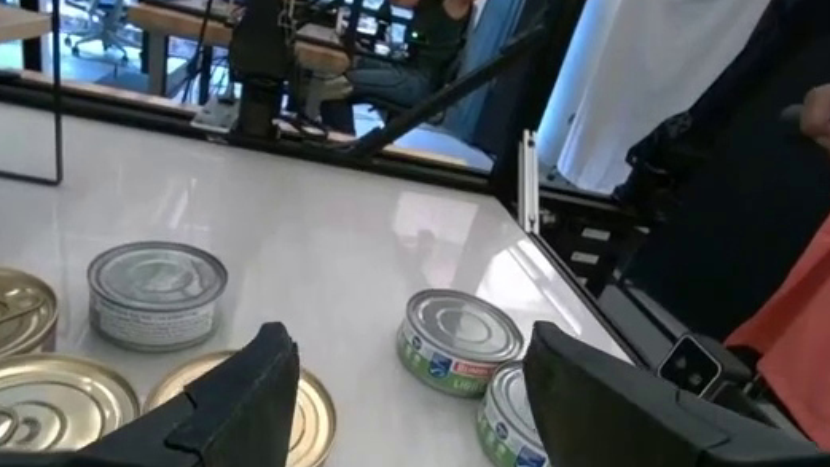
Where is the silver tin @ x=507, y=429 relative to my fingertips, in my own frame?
right: 71 mm; down: 133 mm; forward: 145 mm
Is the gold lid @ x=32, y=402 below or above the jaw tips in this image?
below
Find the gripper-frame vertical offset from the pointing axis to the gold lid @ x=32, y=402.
down: 72 mm
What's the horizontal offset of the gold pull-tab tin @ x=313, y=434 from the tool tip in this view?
left: 33 mm
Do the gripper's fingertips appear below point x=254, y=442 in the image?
no
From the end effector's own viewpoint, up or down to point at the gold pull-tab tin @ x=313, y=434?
down
